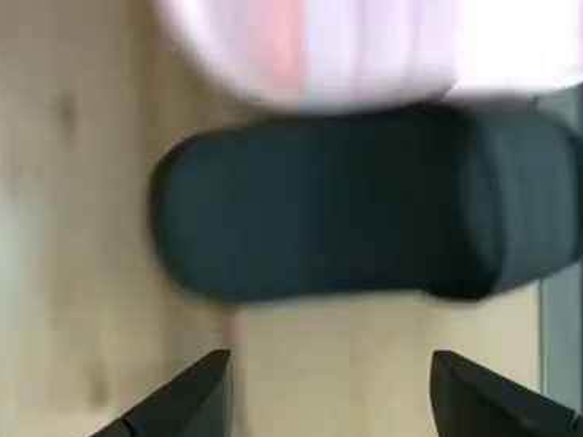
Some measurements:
In the gripper frame, what is the left/right and up/down move toward the pink slide, in centimeters? Answer: right by 2.7 centimetres / up by 7.5 centimetres
In gripper-forward terms, how far away is the pink slide from the tips, in centimeters? Answer: roughly 14.0 centimetres
